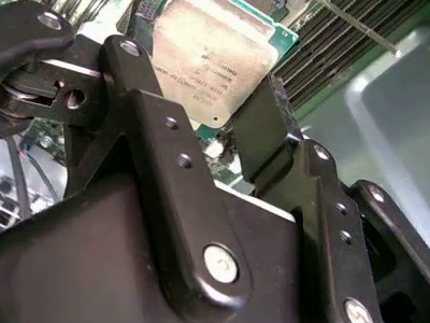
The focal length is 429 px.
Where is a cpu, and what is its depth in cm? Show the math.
Position in the image: (215, 63)
Opposite edges: (154, 19), (257, 85)
Size in pixels = sqrt((257 - 154)**2 + (85 - 19)**2) = 122 px
True size ~ 4.5 cm
Distance = focal length * true size / size in pixels = 429 * 4.5 / 122 = 15.8 cm
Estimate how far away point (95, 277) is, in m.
0.062
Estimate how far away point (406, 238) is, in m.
0.109
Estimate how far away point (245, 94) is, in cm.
15.8
